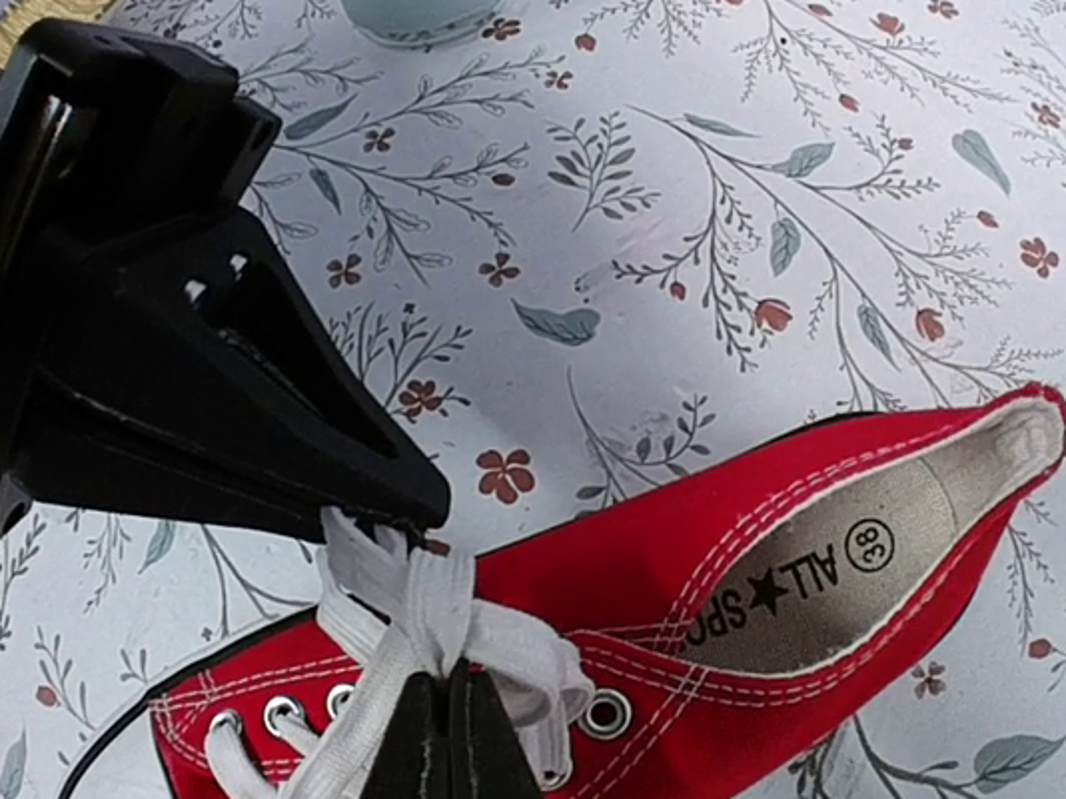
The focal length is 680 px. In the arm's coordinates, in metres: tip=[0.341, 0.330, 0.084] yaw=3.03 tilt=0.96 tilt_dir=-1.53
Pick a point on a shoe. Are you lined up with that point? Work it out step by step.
Shoe: at (651, 634)
Going straight down, the gripper lands at: (517, 694)
Gap right in the picture ≈ 0.032 m
Gap up in the picture ≈ 0.009 m
Picture right, in the arm's axes = (cos(yaw), sin(yaw)) = (cos(3.03), sin(3.03)) = (-0.994, 0.111)
Picture up, in the arm's axes = (-sin(yaw), cos(yaw)) = (-0.111, -0.994)
Move = gap right · picture right + gap up · picture up = 0.032 · (-0.994, 0.111) + 0.009 · (-0.111, -0.994) = (-0.033, -0.005) m
New position = tip + move = (0.341, 0.330) + (-0.033, -0.005) = (0.308, 0.325) m
Distance to move = √((-0.033)² + (-0.005)²) = 0.033 m
Lined up (within 0.02 m)? 0.033 ≥ 0.02, so no
